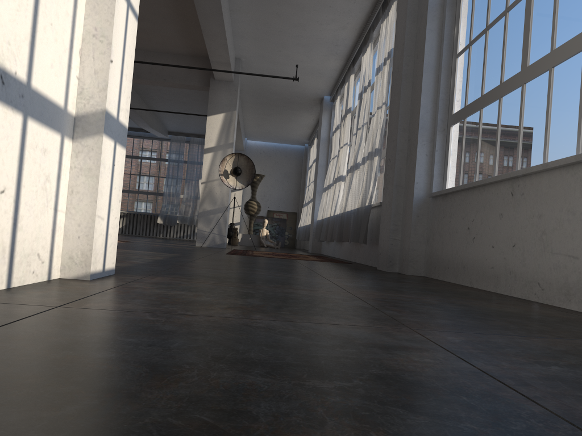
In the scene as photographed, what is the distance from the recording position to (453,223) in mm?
4604

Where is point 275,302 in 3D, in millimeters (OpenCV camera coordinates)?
(-151, 300, 2059)

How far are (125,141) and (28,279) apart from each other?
39.1 inches

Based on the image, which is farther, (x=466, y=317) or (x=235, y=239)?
(x=235, y=239)

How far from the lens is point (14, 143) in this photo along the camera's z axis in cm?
180

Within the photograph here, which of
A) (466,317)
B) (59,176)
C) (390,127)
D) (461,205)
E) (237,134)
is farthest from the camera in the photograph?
(237,134)

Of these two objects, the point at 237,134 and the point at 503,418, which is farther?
the point at 237,134

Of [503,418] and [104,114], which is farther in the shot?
[104,114]

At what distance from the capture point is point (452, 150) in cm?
508

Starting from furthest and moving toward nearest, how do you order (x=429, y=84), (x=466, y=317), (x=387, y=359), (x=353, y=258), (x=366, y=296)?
(x=353, y=258), (x=429, y=84), (x=366, y=296), (x=466, y=317), (x=387, y=359)

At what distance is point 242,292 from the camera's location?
2320 millimetres

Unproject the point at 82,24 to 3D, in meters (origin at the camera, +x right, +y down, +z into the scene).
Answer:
(-1.07, -0.95, 2.34)

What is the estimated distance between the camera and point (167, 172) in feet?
61.9

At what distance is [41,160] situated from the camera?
6.65ft

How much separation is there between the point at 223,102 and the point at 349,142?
9.07 ft

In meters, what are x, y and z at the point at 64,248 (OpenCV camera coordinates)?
(-1.14, 0.09, 2.32)

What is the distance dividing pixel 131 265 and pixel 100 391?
279 cm

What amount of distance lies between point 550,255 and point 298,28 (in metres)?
7.02

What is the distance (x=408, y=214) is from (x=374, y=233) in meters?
1.52

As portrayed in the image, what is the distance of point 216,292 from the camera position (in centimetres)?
226

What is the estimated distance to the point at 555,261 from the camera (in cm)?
299

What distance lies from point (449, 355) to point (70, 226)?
6.01 ft

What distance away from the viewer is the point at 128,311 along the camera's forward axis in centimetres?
153
